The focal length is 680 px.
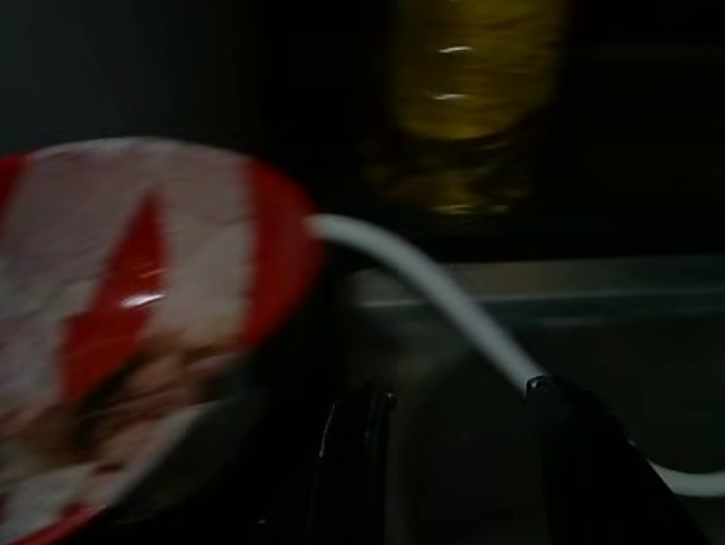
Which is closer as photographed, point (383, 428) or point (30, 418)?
point (383, 428)

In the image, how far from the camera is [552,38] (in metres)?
0.304

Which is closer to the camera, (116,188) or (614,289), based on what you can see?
(116,188)

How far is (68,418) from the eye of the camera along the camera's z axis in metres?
0.214

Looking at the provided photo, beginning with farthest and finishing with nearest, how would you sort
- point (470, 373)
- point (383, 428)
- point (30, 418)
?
point (470, 373)
point (30, 418)
point (383, 428)

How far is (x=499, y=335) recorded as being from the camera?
303 mm

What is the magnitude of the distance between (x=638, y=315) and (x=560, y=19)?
0.146m

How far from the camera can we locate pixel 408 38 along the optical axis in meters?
0.313

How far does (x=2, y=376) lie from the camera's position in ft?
0.726

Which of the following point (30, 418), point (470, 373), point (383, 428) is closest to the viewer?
point (383, 428)

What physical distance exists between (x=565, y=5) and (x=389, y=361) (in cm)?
17.7

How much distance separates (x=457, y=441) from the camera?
0.324m

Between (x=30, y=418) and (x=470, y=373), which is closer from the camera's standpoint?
(x=30, y=418)

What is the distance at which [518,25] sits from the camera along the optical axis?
30.0 cm

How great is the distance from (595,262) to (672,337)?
5.8 centimetres

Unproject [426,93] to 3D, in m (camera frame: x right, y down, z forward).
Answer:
(0.031, -0.085, 0.323)

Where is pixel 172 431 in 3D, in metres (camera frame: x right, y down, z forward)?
(-0.037, 0.031, 0.133)

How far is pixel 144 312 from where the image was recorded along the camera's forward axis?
0.245 metres

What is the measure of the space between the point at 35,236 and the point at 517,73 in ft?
0.700

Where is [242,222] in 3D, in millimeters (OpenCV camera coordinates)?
(-40, -16, 231)

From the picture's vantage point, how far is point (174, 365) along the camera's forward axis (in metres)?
0.228

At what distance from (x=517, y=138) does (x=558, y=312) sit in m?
0.088

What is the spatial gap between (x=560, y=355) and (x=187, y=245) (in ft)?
0.616
